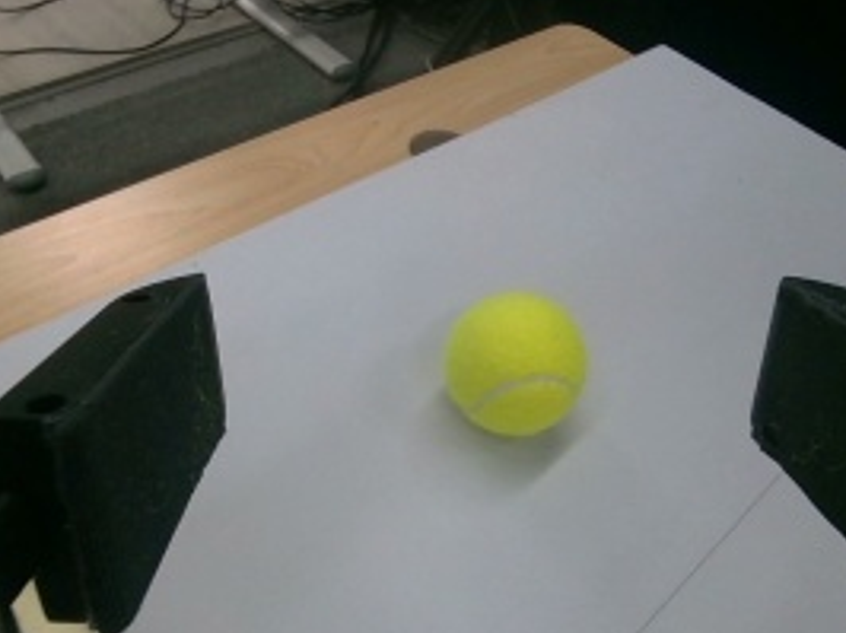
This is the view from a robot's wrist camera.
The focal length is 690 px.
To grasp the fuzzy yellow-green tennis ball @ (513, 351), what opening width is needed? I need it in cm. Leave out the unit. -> 6.2
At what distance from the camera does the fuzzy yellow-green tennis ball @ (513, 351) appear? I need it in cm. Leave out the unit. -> 29.5
